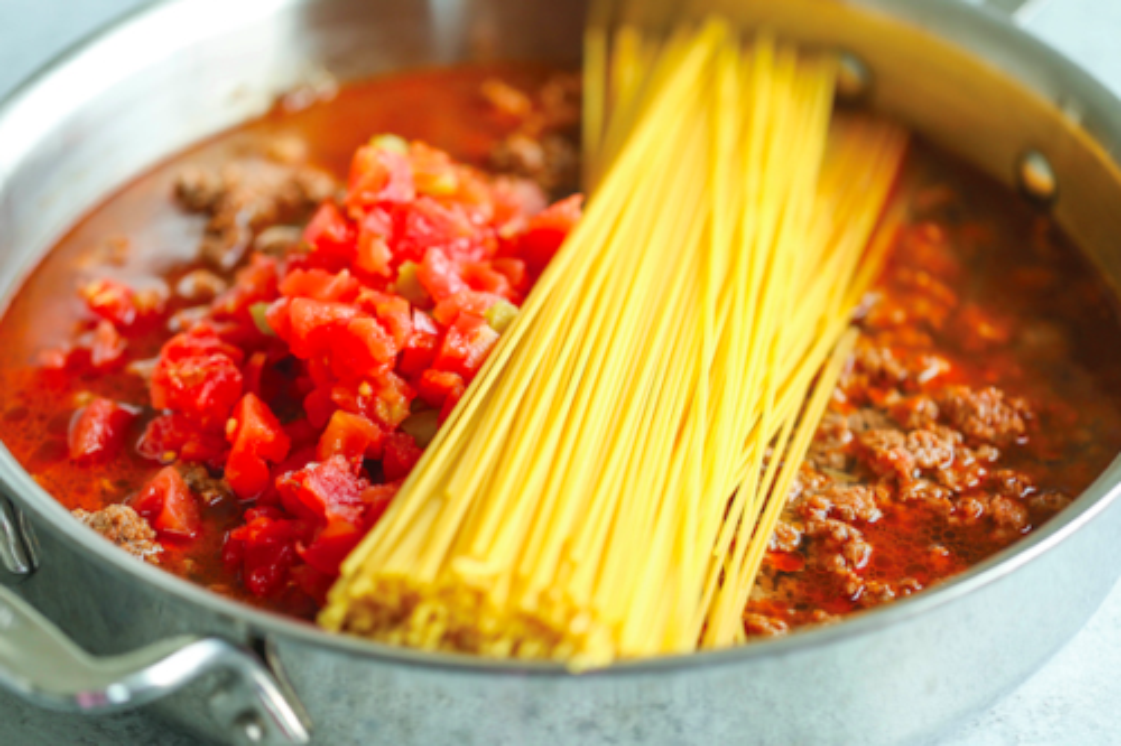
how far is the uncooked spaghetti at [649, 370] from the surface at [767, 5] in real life 8.3 in or so.
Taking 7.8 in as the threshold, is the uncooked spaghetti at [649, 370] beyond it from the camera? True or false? true
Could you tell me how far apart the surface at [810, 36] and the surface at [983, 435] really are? My estimate is 7.3 in.
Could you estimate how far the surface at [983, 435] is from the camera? That's 19.2 in.
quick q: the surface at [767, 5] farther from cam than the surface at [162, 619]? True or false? true
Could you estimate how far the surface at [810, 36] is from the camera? Estimated at 24.2 in.
